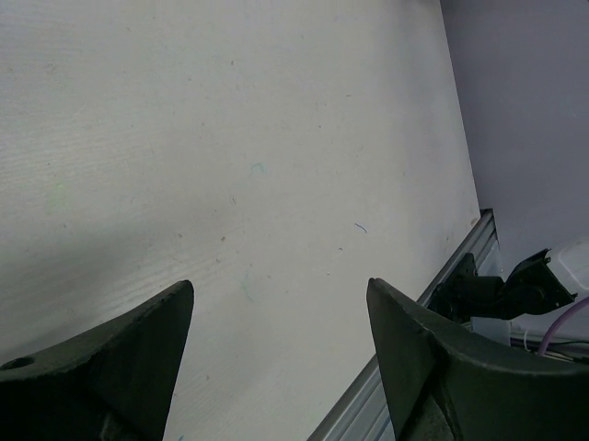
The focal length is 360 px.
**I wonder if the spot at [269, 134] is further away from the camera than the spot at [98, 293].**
Yep.

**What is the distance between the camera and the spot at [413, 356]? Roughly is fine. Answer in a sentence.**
It's about 4 inches away.

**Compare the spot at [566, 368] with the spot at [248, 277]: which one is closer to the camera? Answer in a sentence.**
The spot at [566, 368] sits closer.

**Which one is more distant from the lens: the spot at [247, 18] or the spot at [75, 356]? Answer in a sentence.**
The spot at [247, 18] is more distant.

